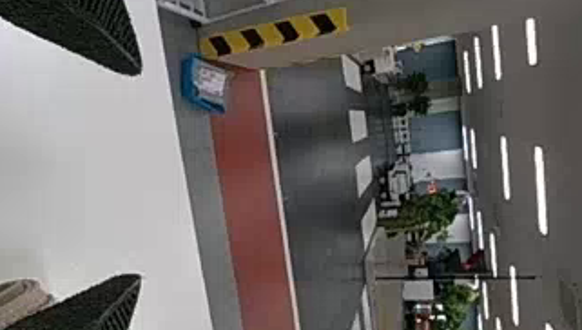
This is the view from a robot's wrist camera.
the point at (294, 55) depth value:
2422 mm
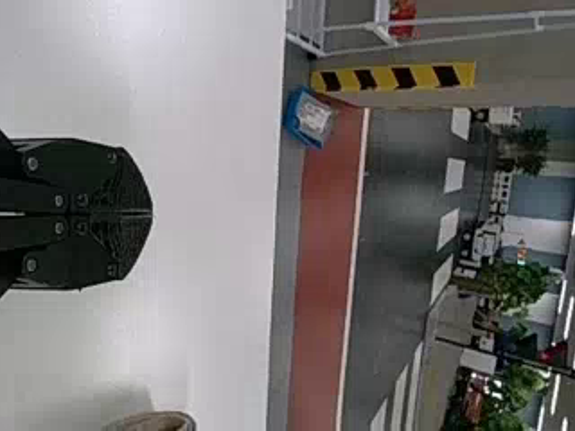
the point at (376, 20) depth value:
1512 mm
